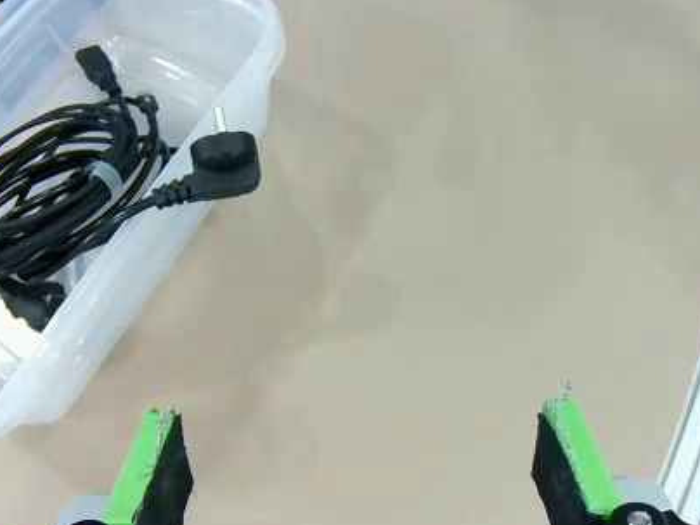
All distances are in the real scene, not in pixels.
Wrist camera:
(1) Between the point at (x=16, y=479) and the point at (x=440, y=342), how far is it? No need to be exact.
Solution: roughly 0.32 meters
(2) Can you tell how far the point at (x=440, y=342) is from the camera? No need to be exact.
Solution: Roughly 0.42 meters from the viewpoint.
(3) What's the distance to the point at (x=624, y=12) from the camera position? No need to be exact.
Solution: Around 0.54 meters.
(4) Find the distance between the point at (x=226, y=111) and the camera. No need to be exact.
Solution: The depth is 0.36 meters.
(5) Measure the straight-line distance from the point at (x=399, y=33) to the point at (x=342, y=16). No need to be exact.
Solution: Around 0.05 meters, point to point.
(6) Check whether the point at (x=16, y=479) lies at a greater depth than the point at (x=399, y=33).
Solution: No.
